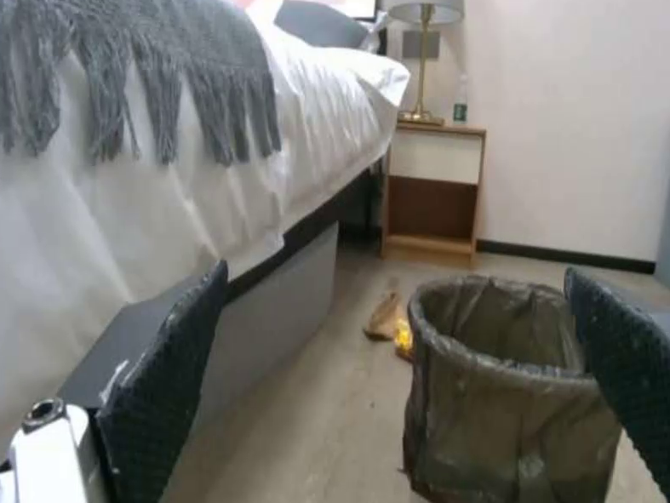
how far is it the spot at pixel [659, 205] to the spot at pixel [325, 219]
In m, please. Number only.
1.50
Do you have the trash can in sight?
yes
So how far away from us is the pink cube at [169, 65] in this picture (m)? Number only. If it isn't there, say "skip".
skip
